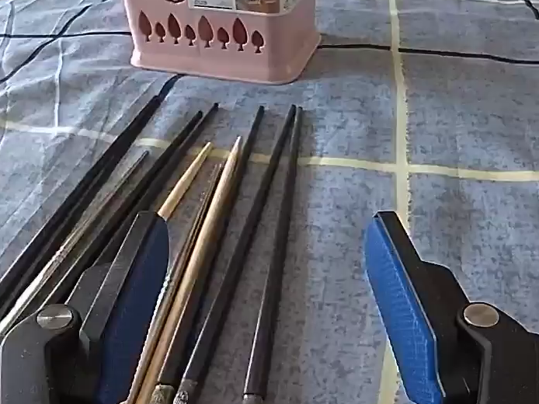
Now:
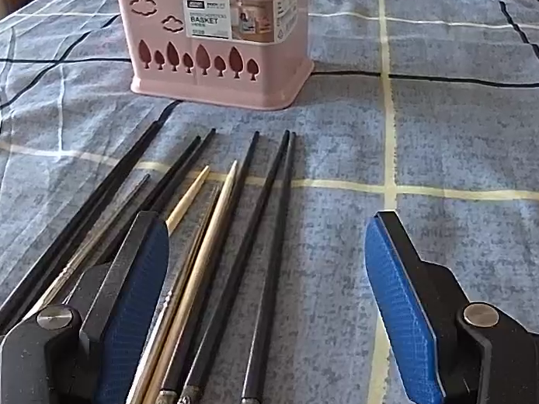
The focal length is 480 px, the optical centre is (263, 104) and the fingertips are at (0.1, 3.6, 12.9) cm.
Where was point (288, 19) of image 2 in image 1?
out of view
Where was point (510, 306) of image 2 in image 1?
[528, 295]
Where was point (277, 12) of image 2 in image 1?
out of view
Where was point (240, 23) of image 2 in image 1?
out of view
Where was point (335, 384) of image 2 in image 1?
[344, 378]
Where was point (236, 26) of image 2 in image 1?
out of view
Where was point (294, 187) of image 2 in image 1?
[301, 165]
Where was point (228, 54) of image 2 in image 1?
[232, 26]
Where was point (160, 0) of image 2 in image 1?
out of view
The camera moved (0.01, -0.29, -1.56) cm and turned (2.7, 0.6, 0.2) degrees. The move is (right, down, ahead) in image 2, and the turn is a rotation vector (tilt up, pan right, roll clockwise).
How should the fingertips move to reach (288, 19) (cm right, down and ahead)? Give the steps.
In image 1: out of view, so can't triangulate
Estimated depth ≈ 35.2 cm
Right of the camera = (x - centre x) × depth / focal length = (288 - 263) × 35.2 / 480 = 1.8 cm
Down from the camera = (y - centre y) × depth / focal length = (19 - 104) × 35.2 / 480 = -6.2 cm
Offset = (right, down, depth) - fingertips = (1.8, -6.2, 35.2) - (0.1, 3.6, 12.9) = (1.7, -9.8, 22.3) cm
If I closed now, would that point be between the fingertips? no
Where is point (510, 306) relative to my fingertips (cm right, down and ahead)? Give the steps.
In image 1: (528, 295)
Lens distortion: too large to triangulate
Estimated depth ≈ 18.9 cm
Right of the camera ≈ 11.6 cm
Down from the camera ≈ 9.5 cm
Offset = (right, down, depth) - fingertips = (11.6, 9.5, 18.9) - (0.1, 3.6, 12.9) = (11.5, 5.9, 6.0) cm
If I closed now, would that point be between the fingertips? no
